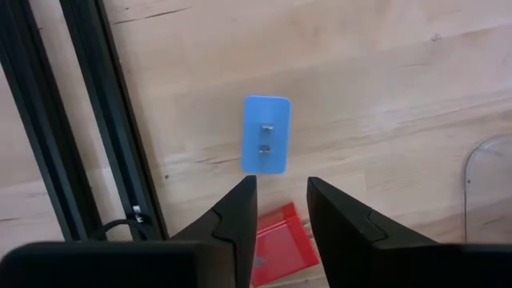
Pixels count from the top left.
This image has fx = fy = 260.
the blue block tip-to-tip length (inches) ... 1.9
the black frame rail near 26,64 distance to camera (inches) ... 7.6
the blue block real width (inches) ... 1.1
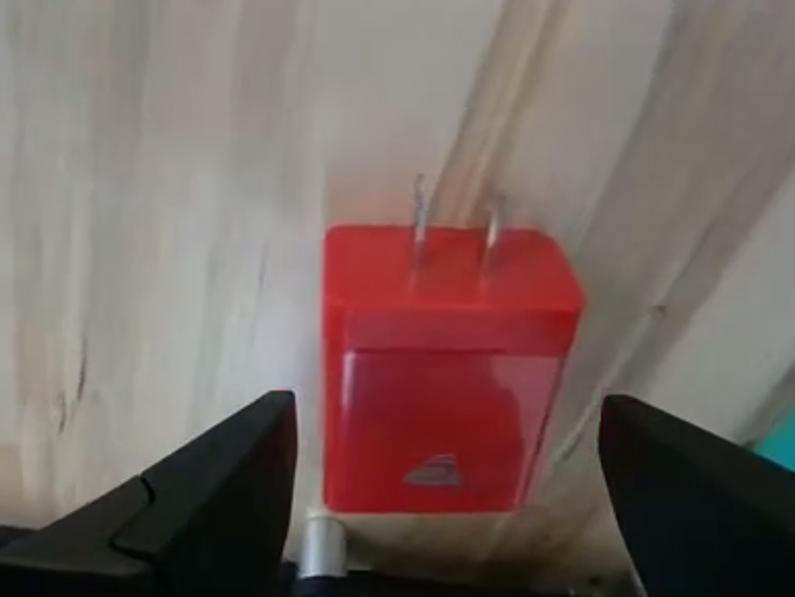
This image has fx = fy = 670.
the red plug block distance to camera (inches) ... 4.7
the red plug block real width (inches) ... 1.7
